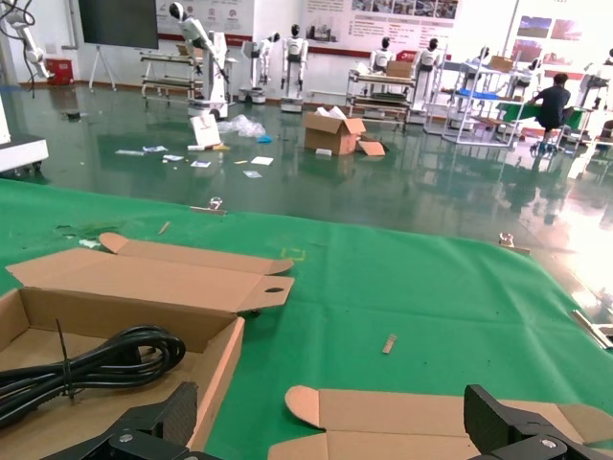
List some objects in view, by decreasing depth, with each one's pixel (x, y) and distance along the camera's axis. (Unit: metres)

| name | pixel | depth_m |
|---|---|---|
| metal cart | [164, 84] | 5.504 |
| red box | [61, 70] | 5.396 |
| metal cart | [396, 111] | 5.340 |
| white humanoid robot | [255, 52] | 5.324 |
| white humanoid robot | [295, 48] | 5.243 |
| white humanoid robot | [216, 101] | 5.085 |
| white humanoid robot | [380, 57] | 5.008 |
| brown cardboard box | [399, 69] | 4.935 |
| white humanoid robot | [426, 61] | 4.848 |
| clear plastic bag | [244, 126] | 4.728 |
| white humanoid robot | [531, 81] | 4.459 |
| brown cardboard box | [499, 63] | 4.414 |
| brown cardboard box | [336, 135] | 4.106 |
| white humanoid robot | [15, 151] | 2.527 |
| open cardboard box | [197, 295] | 0.425 |
| black coiled cable | [136, 356] | 0.351 |
| brown cardboard box | [356, 425] | 0.337 |

